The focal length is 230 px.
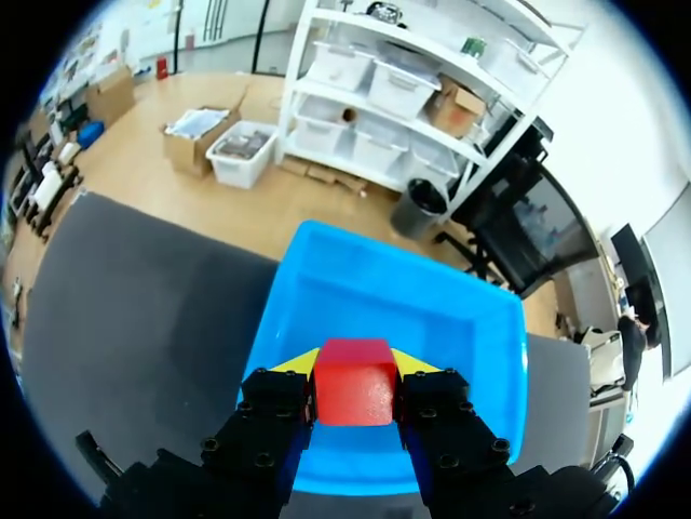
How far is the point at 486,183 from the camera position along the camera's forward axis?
1.076 meters

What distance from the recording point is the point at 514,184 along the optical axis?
731 mm

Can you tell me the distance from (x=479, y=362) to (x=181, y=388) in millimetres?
293

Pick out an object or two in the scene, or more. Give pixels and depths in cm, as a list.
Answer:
- empty blue box (394, 315): 21.7 cm
- red cube (355, 382): 8.7 cm

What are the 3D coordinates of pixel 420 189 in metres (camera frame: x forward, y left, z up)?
(1.191, -0.364, 0.418)

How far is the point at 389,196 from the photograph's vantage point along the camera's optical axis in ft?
4.660

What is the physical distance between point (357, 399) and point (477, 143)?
1.386 metres

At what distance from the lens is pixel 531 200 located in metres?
1.429

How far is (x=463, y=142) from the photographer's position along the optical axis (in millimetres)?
970

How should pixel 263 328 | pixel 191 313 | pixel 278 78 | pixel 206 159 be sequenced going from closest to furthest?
pixel 263 328
pixel 191 313
pixel 206 159
pixel 278 78

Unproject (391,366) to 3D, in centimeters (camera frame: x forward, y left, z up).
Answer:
(8.9, -1.5, -4.3)

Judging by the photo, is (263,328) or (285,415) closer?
(285,415)

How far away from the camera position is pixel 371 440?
0.155 m

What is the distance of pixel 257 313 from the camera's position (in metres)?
0.182

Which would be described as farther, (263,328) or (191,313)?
(191,313)

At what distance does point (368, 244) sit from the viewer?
162 mm

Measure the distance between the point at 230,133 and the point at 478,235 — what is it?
1448mm

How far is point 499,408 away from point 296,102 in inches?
57.36
